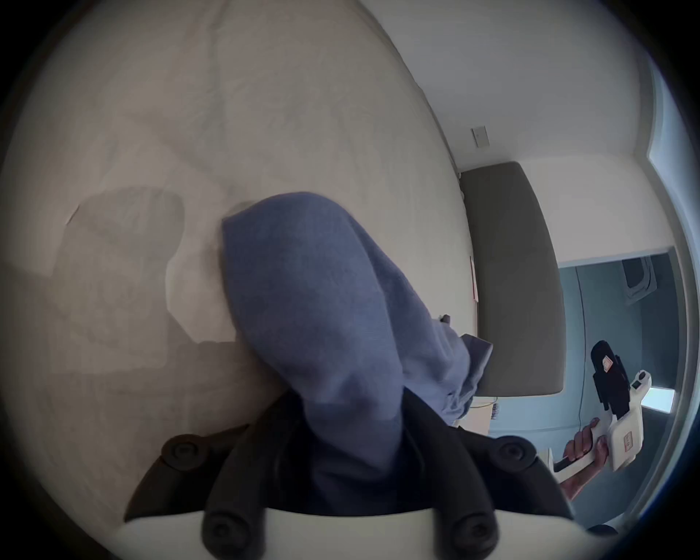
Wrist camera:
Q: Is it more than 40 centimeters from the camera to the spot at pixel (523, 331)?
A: Yes.
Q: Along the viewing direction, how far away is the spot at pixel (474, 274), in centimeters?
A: 90.6 centimeters.
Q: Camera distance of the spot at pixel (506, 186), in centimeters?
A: 102.5 centimeters.
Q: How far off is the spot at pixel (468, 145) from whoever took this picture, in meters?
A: 1.070 meters.
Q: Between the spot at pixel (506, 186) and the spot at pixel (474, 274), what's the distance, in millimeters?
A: 739 millimeters.
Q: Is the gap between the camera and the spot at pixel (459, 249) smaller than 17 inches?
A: No.
